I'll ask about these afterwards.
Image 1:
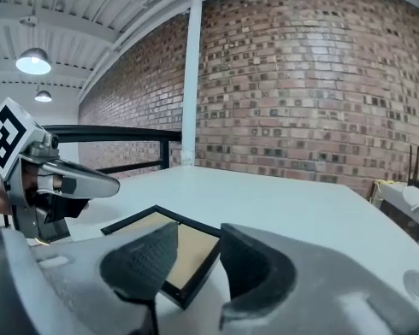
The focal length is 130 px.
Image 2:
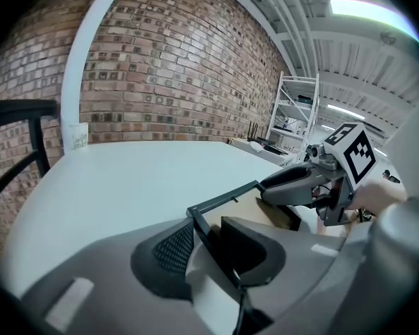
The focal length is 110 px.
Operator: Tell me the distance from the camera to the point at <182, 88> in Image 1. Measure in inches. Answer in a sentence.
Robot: The camera is separated from the point at <182, 88> in Image 1 by 38.1 in.
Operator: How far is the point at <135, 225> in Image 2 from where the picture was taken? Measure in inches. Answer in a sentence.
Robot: The point at <135, 225> in Image 2 lies at roughly 4.0 in from the camera.
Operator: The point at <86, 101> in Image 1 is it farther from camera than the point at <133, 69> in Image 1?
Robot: yes
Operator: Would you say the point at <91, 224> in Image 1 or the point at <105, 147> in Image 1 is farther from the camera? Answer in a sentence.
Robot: Of the point at <91, 224> in Image 1 and the point at <105, 147> in Image 1, the more remote from the camera is the point at <105, 147> in Image 1.
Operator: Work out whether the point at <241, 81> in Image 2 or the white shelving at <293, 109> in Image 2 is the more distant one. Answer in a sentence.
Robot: Seen from the camera, of the point at <241, 81> in Image 2 and the white shelving at <293, 109> in Image 2 the further one is the white shelving at <293, 109> in Image 2.
